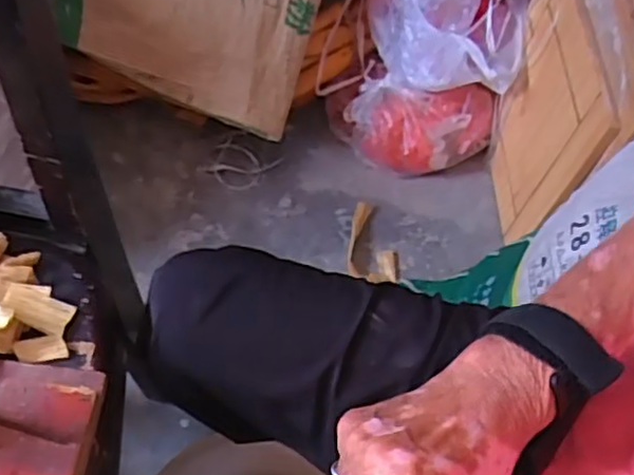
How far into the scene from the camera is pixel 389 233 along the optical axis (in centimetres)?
106.0

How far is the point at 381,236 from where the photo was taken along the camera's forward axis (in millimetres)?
1056

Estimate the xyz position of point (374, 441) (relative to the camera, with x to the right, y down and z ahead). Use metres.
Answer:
(0.026, 0.092, 0.296)

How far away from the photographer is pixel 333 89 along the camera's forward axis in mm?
1122

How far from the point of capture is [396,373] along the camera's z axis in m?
0.420

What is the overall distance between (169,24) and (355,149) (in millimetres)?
333

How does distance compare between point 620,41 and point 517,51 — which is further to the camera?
point 517,51

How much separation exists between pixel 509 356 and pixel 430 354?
0.310ft

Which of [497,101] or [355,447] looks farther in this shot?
[497,101]

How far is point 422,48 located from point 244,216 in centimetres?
34.8

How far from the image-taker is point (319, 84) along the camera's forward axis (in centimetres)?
112.4

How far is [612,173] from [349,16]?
1.717ft

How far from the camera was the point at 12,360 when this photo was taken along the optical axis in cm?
48.3

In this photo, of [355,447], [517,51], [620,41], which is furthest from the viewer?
[517,51]

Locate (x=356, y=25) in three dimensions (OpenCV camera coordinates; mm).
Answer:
(62, -316, 1130)

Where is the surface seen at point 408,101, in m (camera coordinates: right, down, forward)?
(0.135, -0.192, 1.059)

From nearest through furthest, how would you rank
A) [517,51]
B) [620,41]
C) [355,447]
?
[355,447]
[620,41]
[517,51]

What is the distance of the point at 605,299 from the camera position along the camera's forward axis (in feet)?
1.144

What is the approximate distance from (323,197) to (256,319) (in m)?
0.647

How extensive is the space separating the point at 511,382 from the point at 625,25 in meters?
0.649

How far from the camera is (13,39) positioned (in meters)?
0.440

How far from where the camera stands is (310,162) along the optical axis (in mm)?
1114
